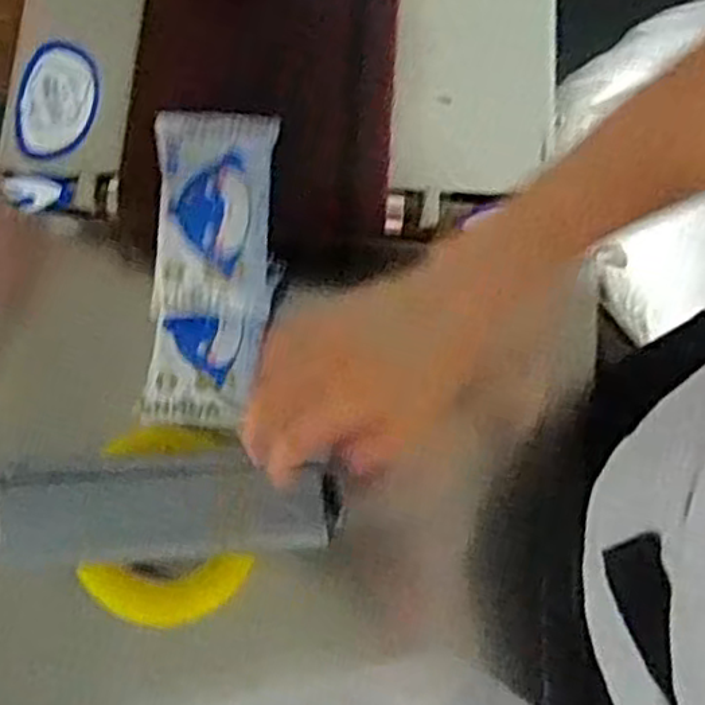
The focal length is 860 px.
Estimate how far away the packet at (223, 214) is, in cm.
62.7
